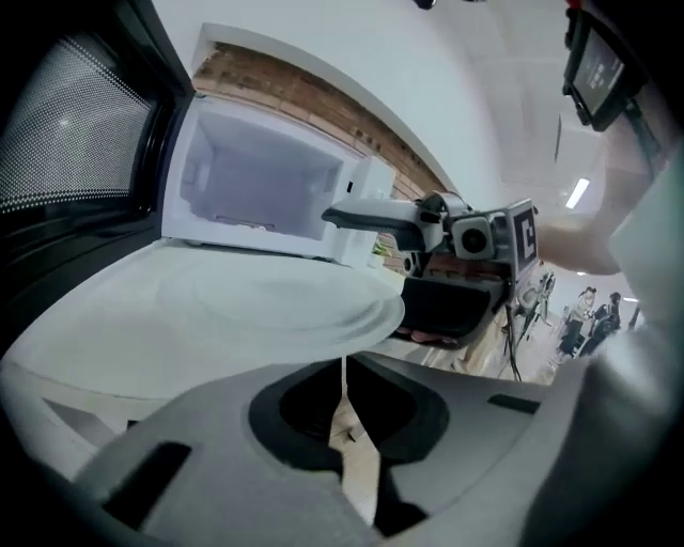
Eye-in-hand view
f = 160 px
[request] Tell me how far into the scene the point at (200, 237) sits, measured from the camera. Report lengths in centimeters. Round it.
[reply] Somewhere near 21 centimeters.
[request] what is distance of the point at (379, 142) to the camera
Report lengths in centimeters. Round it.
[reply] I'd estimate 70 centimeters.
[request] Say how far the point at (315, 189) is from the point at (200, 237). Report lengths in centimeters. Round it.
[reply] About 28 centimeters.
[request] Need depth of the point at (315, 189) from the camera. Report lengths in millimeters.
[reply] The camera is 381 millimeters from the point at (315, 189).
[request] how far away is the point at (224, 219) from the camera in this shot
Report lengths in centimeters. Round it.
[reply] That's 34 centimeters.
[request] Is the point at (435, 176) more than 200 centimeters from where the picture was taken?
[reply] no
